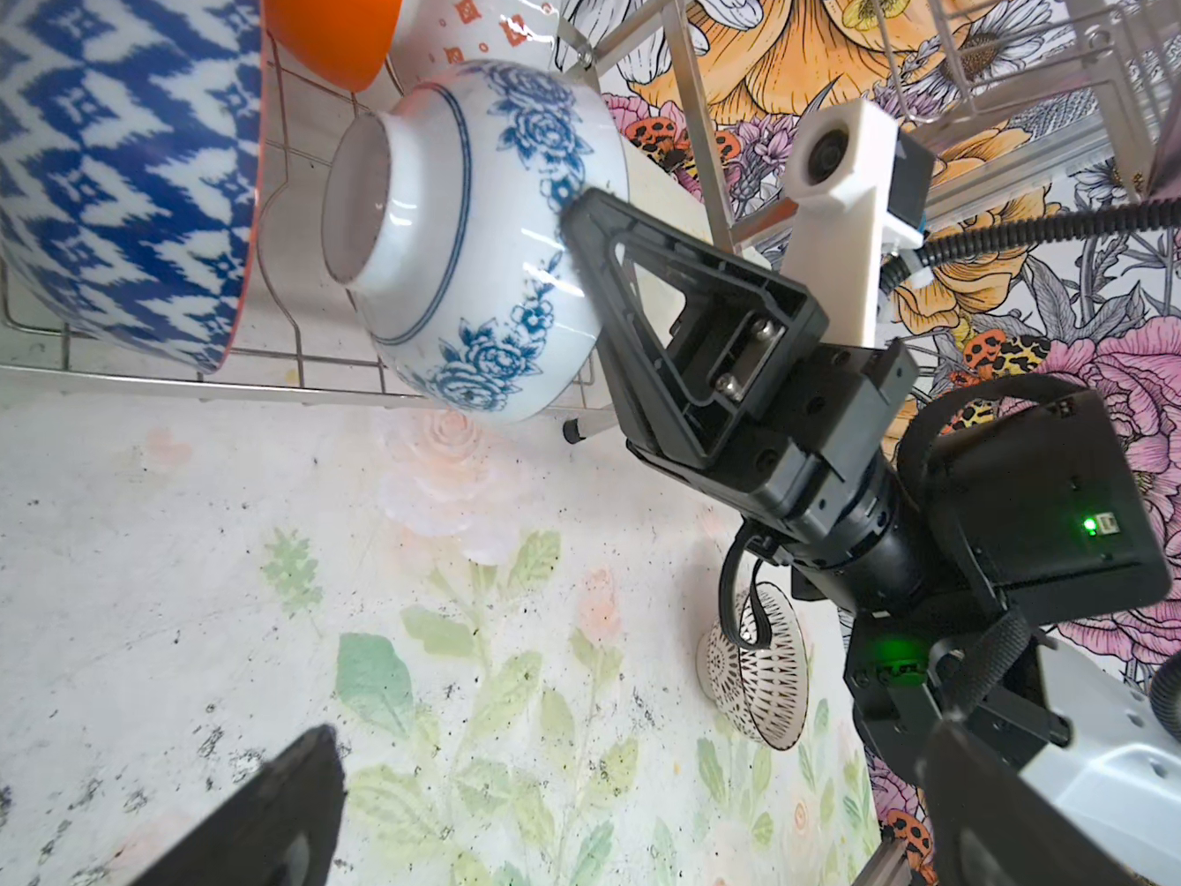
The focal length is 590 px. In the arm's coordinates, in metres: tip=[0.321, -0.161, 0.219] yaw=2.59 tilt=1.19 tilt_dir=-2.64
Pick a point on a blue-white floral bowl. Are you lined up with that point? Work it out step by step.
Blue-white floral bowl: pixel (455, 176)
Spot straight below the gripper: (169, 762)
Offset right in the image ≈ -0.022 m (measured parallel to the ground, though from here the point appears right of the landing spot)
Offset up in the image ≈ 0.132 m
Image right, in the arm's axes = (cos(yaw), sin(yaw)) = (cos(2.59), sin(2.59)) = (-0.852, 0.524)
Image up, in the arm's axes = (-sin(yaw), cos(yaw)) = (-0.524, -0.852)
Move = offset right · image right + offset up · image up = -0.022 · (-0.852, 0.524) + 0.132 · (-0.524, -0.852) = (-0.050, -0.124) m
Goal = tip + move = (0.321, -0.161) + (-0.050, -0.124) = (0.271, -0.285) m
Distance to move = √((-0.050)² + (-0.124)²) = 0.134 m
Lined up (within 0.02 m)? 0.134 ≥ 0.02, so no
